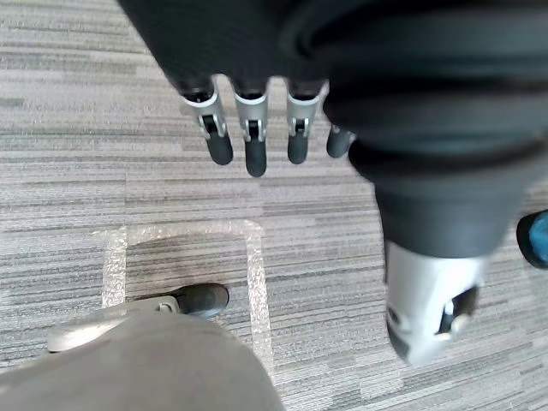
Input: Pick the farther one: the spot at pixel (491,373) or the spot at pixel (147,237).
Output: spot at pixel (491,373)
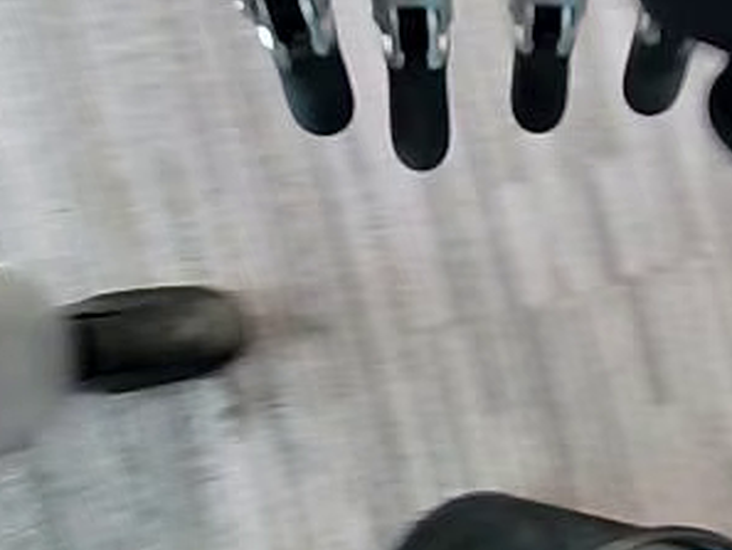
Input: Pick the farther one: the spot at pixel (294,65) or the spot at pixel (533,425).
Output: spot at pixel (533,425)
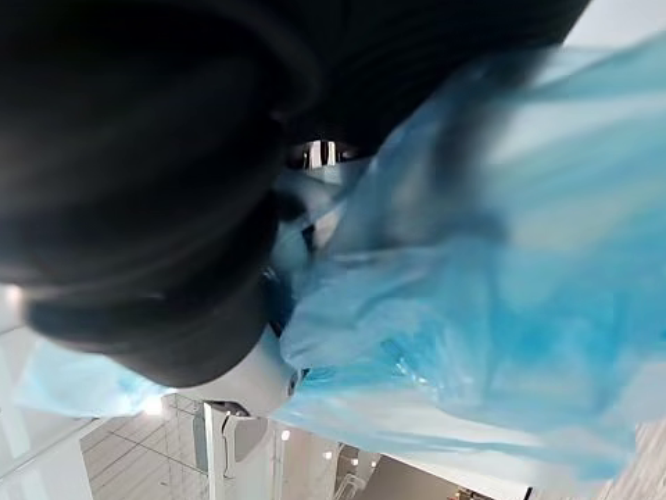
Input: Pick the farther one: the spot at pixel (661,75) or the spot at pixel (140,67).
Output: spot at pixel (661,75)
